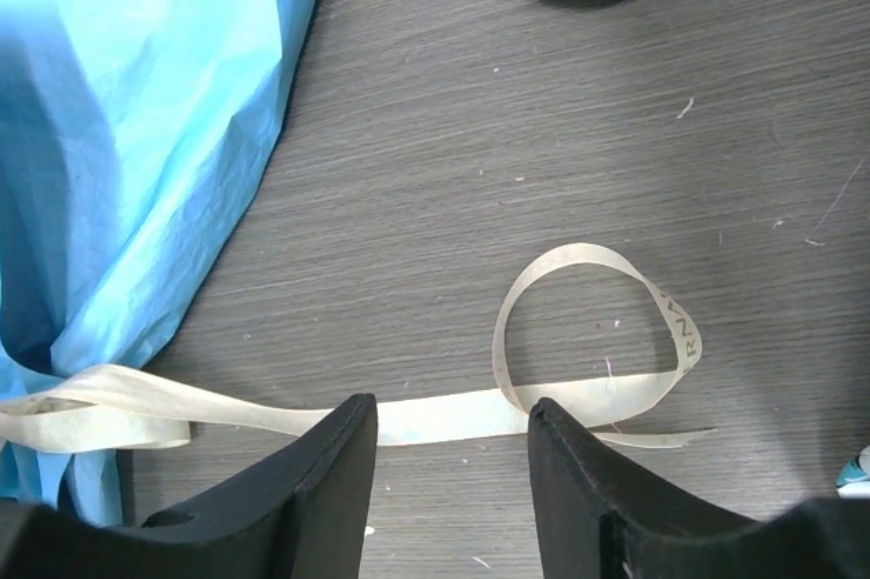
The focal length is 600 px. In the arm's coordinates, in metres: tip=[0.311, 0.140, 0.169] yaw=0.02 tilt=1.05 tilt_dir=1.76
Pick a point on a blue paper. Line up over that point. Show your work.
Blue paper: at (79, 145)
Spot straight below the gripper: (542, 419)
Gap right in the picture ≈ -0.232 m
Gap up in the picture ≈ 0.146 m
Picture right, in the arm's axes = (cos(yaw), sin(yaw)) = (cos(0.02), sin(0.02)) = (1.000, 0.020)
Picture up, in the arm's axes = (-sin(yaw), cos(yaw)) = (-0.020, 1.000)
Move = gap right * picture right + gap up * picture up = -0.232 * (1.000, 0.020) + 0.146 * (-0.020, 1.000) = (-0.235, 0.141) m
New position = tip + move = (0.311, 0.140) + (-0.235, 0.141) = (0.076, 0.281) m
Distance to move = sqrt((-0.235)^2 + 0.141^2) = 0.274 m
Lined up already (within 0.02 m)? 0.274 >= 0.02, so no
